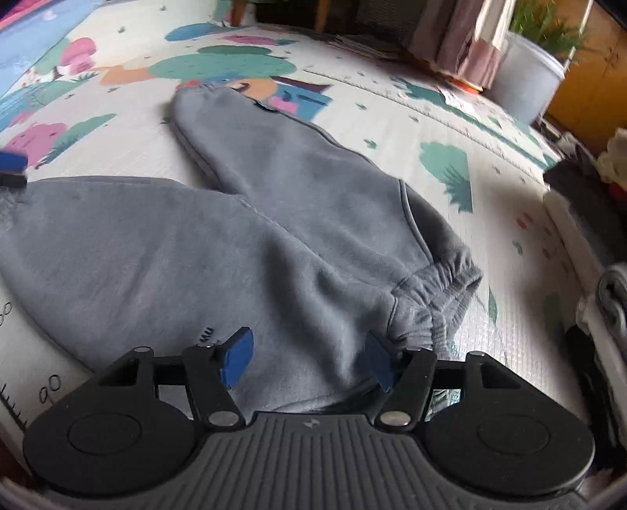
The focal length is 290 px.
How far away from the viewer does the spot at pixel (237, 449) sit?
48mm

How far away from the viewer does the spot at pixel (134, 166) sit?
296mm

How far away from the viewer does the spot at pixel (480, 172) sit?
447mm

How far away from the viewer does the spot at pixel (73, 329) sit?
141mm

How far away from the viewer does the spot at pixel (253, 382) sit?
142mm

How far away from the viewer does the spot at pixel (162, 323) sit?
151mm

